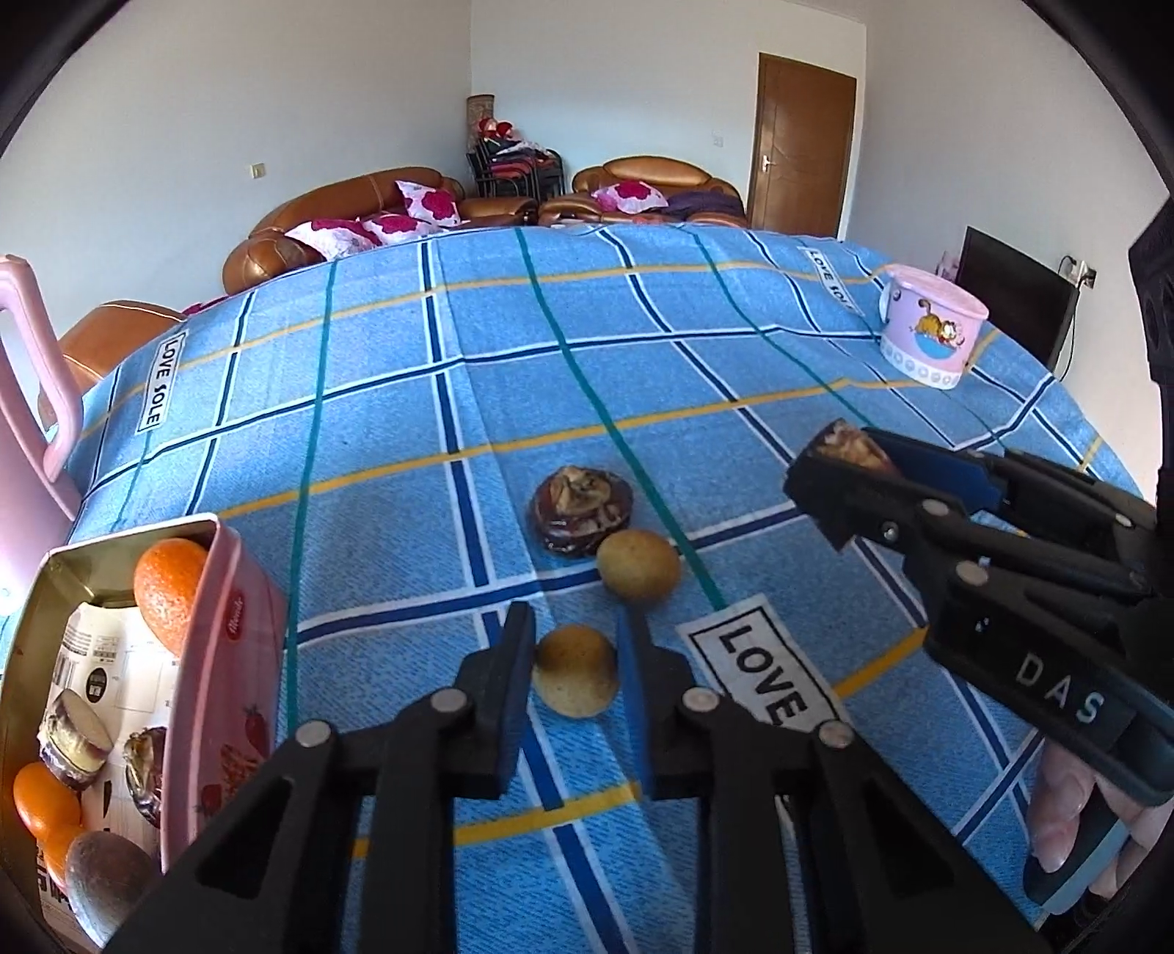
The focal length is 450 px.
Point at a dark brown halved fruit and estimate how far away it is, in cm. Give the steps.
Pixel: (582, 503)
Opposite edges: (530, 506), (630, 518)
Size in the image = sqrt((630 - 530)^2 + (518 - 506)^2) = 101 px
Actual size: about 3.7 cm
Depth = focal length * actual size / size in the image = 450 * 3.7 / 101 = 16.5 cm
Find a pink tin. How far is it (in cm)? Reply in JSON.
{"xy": [219, 660], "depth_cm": 9.3}
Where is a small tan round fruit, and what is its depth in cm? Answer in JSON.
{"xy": [574, 668], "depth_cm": 11.4}
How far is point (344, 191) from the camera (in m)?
1.928
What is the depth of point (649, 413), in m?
0.229
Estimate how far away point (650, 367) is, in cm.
25.9
